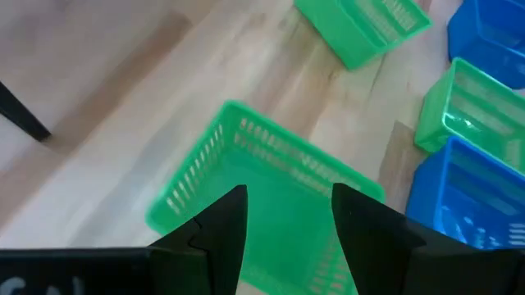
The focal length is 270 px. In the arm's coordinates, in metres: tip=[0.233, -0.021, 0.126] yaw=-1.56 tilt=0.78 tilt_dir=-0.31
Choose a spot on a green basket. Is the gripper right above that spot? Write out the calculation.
Green basket: pixel (248, 152)
Spot straight below the gripper: (230, 229)
Error right in the picture ≈ 0.014 m
Error up in the picture ≈ 0.071 m
Picture right, in the arm's axes = (cos(yaw), sin(yaw)) = (cos(-1.56), sin(-1.56)) = (0.011, -1.000)
Picture up, in the arm's axes = (-sin(yaw), cos(yaw)) = (1.000, 0.011)
Move = error right × picture right + error up × picture up = 0.014 × (0.011, -1.000) + 0.071 × (1.000, 0.011) = (0.071, -0.013) m
Target = tip + move = (0.233, -0.021) + (0.071, -0.013) = (0.304, -0.034) m
Length of the move = √(0.071² + (-0.013)²) = 0.072 m
Lined up (within 0.02 m)? 0.072 ≥ 0.02, so no
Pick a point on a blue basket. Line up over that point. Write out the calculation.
Blue basket: pixel (467, 193)
Spot straight below the gripper: (230, 229)
Error right in the picture ≈ 0.278 m
Error up in the picture ≈ 0.045 m
Picture right, in the arm's axes = (cos(yaw), sin(yaw)) = (cos(-1.56), sin(-1.56)) = (0.011, -1.000)
Picture up, in the arm's axes = (-sin(yaw), cos(yaw)) = (1.000, 0.011)
Move = error right × picture right + error up × picture up = 0.278 × (0.011, -1.000) + 0.045 × (1.000, 0.011) = (0.048, -0.278) m
Target = tip + move = (0.233, -0.021) + (0.048, -0.278) = (0.281, -0.299) m
Length of the move = √(0.048² + (-0.278)²) = 0.282 m
Lined up already (within 0.02 m)? 0.282 ≥ 0.02, so no
